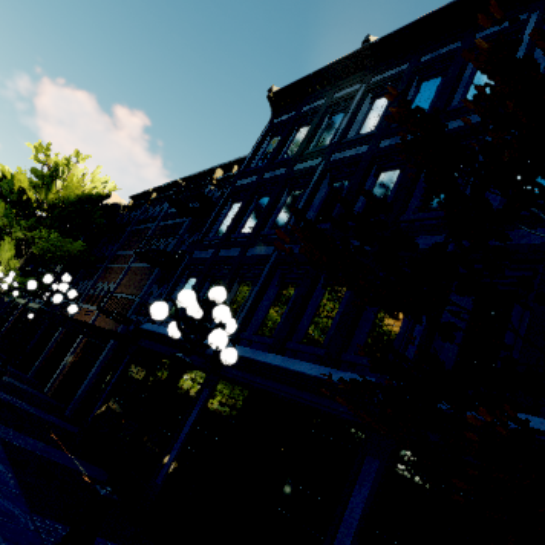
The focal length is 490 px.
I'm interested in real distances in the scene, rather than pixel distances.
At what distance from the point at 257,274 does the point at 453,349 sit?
608 cm

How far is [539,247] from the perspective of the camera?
6915 millimetres

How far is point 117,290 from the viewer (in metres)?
23.5

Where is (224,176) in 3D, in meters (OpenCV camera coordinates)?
(-2.11, -4.35, 21.20)

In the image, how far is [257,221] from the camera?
14.0 metres

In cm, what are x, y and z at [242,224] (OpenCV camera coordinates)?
(-91, -159, 1505)

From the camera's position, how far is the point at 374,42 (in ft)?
45.1

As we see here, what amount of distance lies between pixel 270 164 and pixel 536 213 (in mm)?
12577

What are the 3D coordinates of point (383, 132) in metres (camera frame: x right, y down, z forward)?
(2.73, -3.51, 11.72)

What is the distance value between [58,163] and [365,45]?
627 inches

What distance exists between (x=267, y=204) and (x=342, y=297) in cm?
532

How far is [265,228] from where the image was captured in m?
13.8

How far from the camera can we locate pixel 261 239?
13203 millimetres

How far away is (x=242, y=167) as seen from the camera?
1748cm

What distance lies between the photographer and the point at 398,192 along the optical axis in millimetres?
9960

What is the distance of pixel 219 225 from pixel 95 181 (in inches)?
472

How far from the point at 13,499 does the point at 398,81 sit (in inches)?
481

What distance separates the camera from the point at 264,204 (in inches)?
583
